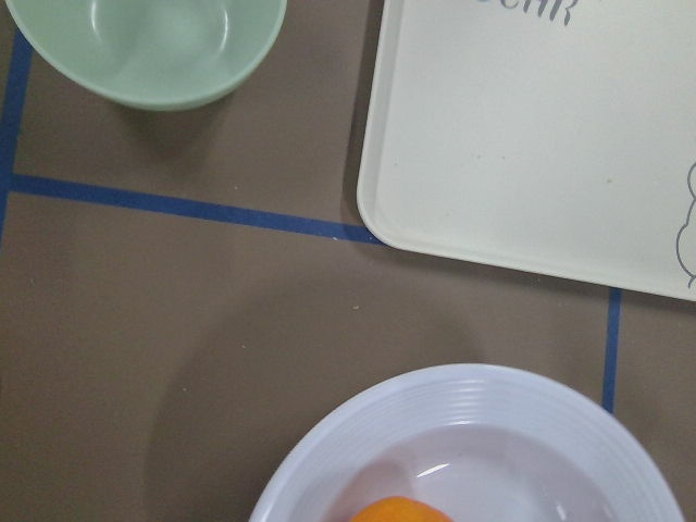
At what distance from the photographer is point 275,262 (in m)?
0.31

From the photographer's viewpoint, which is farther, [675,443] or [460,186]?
[675,443]

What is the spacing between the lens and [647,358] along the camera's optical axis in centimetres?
36.6

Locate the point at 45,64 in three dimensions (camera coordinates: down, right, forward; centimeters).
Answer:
(-11.2, -17.1, 28.4)

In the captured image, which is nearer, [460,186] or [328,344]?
[328,344]

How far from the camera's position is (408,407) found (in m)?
0.25

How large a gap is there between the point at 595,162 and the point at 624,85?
6.5cm

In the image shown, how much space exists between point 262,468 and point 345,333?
9.4cm

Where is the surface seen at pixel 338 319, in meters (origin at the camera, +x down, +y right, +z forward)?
(0.035, -0.006, 0.317)

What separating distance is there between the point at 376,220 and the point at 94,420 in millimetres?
201

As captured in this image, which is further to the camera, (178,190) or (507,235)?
(507,235)

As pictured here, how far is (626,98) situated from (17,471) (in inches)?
18.12

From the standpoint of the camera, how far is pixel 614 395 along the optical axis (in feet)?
1.18

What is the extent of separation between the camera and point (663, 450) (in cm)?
36.6

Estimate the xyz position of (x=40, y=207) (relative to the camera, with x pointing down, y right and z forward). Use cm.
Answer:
(-3.1, -17.2, 28.1)

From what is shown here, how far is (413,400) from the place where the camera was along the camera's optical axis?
0.25 meters

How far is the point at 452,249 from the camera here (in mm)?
330

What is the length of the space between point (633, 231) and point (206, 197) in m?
0.30

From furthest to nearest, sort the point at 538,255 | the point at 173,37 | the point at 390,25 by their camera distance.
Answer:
the point at 538,255 → the point at 390,25 → the point at 173,37

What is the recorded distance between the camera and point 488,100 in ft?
1.13

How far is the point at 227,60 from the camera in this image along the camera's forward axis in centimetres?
27.8

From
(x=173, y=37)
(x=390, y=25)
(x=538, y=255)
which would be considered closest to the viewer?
(x=173, y=37)

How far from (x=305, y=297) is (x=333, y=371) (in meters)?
0.05
